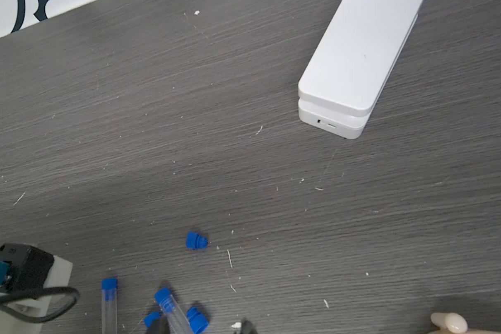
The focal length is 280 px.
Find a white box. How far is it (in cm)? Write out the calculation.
Location: (347, 72)
Edges: (325, 31), (394, 64)
Size in pixels = sqrt((394 - 325)**2 + (64 - 31)**2) = 76 px
Real size ~ 6.8 cm
Depth = focal length * real size / size in pixels = 280 * 6.8 / 76 = 25.1 cm
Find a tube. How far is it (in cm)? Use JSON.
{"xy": [176, 319], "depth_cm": 27.2}
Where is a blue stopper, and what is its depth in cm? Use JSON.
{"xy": [196, 241], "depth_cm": 28.5}
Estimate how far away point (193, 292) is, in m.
0.281
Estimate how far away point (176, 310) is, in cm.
27.5
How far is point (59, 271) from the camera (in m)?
0.205
